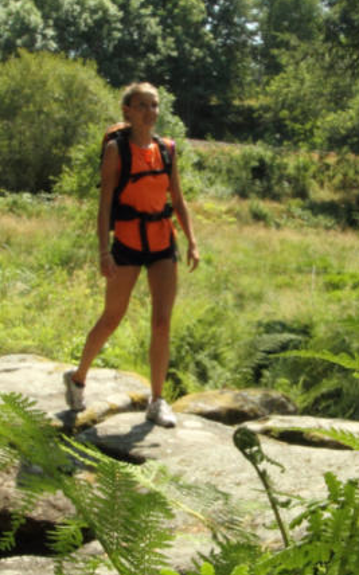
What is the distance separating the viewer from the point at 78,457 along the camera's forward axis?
69 centimetres

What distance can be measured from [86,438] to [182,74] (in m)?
50.7

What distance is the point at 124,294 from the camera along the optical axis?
16.7 feet

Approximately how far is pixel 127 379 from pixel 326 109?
3751 cm

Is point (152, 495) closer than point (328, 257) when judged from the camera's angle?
Yes

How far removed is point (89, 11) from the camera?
45.3 m

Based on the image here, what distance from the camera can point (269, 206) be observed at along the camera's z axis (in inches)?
1150

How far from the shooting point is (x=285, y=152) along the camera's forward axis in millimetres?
36895

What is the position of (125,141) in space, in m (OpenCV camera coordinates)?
(-0.31, -0.84, 5.04)

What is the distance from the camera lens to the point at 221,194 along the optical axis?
97.1 feet

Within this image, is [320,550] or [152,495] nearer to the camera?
[320,550]

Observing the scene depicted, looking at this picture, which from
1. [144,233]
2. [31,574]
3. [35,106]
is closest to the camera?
[31,574]

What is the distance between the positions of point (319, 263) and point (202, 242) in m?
2.85

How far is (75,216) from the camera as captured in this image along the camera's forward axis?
16.5m

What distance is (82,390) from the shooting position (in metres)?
5.40

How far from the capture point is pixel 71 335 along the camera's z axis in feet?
30.6

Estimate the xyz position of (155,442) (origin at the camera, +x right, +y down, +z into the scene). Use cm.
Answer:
(-13, 88, 478)

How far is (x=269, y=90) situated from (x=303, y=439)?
46.1 metres

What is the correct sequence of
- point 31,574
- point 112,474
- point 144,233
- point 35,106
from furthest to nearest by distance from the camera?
point 35,106 → point 144,233 → point 31,574 → point 112,474

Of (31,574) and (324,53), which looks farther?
(324,53)

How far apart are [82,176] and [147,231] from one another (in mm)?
11831

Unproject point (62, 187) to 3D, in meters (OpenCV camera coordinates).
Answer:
(-2.45, -2.09, 18.35)

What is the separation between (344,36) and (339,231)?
13417mm
